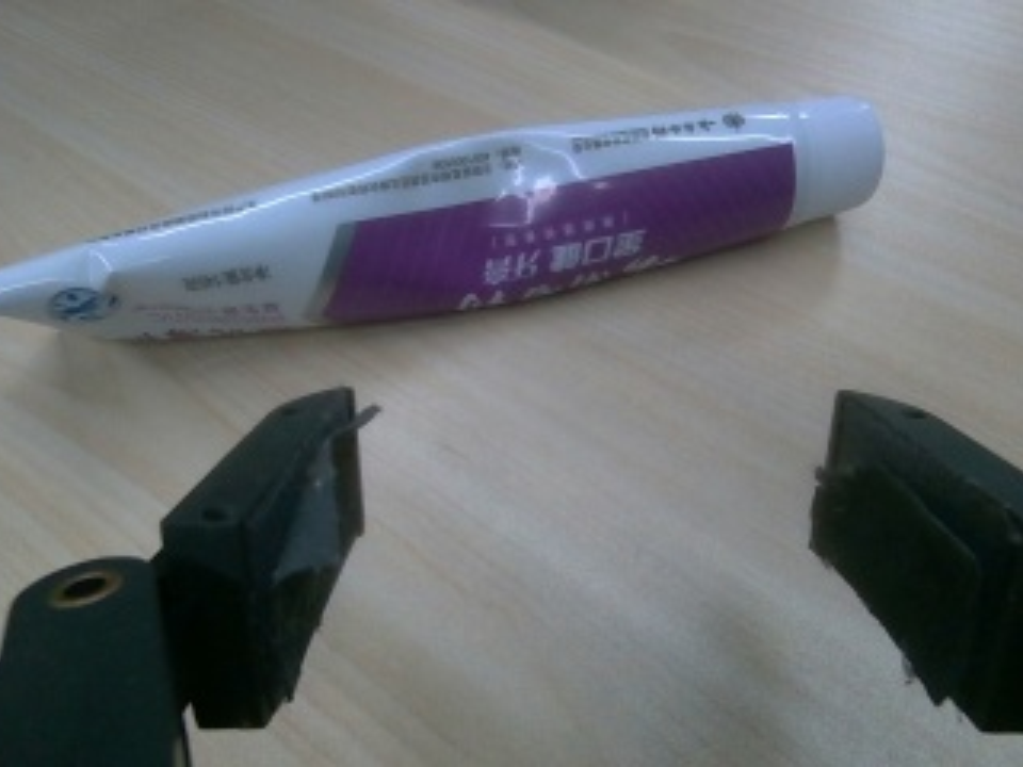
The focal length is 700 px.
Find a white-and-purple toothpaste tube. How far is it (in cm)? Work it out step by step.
Location: (490, 218)
Edge pixels: (407, 151), (436, 311)
Size in the image = √((436 − 407)² + (311 − 151)²) = 163 px
True size ≈ 3.5 cm
Distance = focal length × true size ÷ size in the image = 700 × 3.5 ÷ 163 = 15.0 cm
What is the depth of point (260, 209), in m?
0.14
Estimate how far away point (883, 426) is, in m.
0.08
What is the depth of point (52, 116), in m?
0.22
